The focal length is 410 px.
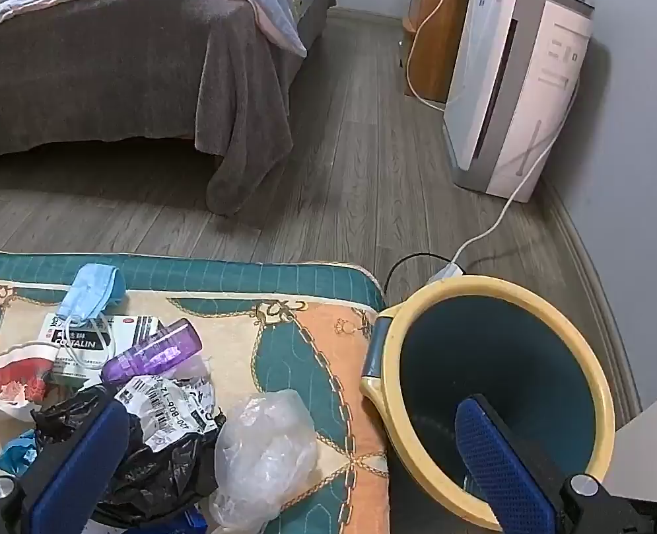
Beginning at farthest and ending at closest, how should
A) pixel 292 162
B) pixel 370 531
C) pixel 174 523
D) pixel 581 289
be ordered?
1. pixel 292 162
2. pixel 581 289
3. pixel 370 531
4. pixel 174 523

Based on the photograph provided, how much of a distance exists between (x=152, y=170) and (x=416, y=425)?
2.812 feet

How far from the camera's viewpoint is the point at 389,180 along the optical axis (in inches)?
40.83

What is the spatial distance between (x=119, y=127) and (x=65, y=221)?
251 mm

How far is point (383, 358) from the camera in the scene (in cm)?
32.4

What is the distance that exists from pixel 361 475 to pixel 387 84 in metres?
1.632

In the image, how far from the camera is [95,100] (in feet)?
2.444

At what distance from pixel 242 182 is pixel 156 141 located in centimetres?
40.0

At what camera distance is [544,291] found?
2.687 ft

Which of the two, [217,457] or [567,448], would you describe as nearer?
[217,457]

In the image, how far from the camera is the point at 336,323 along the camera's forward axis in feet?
1.281

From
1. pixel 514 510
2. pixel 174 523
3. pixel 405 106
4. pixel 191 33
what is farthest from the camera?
pixel 405 106

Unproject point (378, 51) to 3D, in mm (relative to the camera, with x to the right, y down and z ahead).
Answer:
(298, -1195, 2022)

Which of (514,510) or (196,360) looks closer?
(514,510)

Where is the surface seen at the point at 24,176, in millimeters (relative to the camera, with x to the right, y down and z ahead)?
(-857, -275, 904)

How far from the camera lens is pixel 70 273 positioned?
38.8 centimetres

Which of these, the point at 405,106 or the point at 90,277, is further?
the point at 405,106

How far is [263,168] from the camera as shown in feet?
3.022

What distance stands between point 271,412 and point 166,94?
70.0cm

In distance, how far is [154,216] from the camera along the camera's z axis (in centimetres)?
83.7

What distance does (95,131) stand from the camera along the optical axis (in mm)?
796

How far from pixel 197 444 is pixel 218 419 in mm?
30

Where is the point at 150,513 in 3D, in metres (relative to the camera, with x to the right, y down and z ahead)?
(-0.104, 0.147, 0.194)
